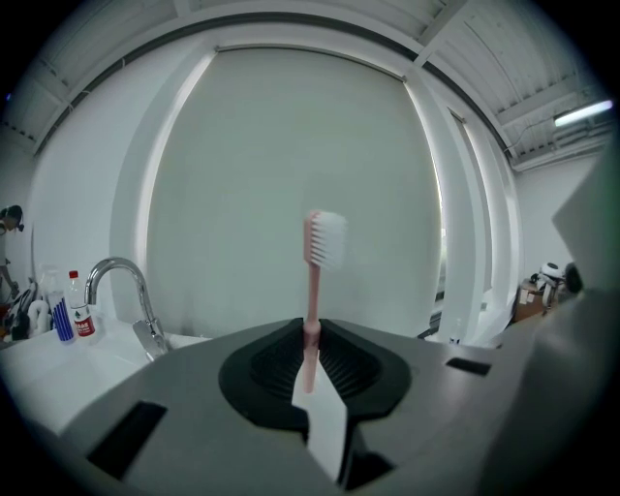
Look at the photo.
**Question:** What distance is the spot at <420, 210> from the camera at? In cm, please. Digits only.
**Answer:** 69.6

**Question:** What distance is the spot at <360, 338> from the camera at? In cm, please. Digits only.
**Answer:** 6.4

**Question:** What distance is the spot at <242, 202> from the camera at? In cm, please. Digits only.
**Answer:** 48.3

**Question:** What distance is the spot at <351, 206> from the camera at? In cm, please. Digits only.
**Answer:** 58.0

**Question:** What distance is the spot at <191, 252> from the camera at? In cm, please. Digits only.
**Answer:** 44.0

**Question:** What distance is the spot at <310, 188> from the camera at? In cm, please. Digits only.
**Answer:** 53.9

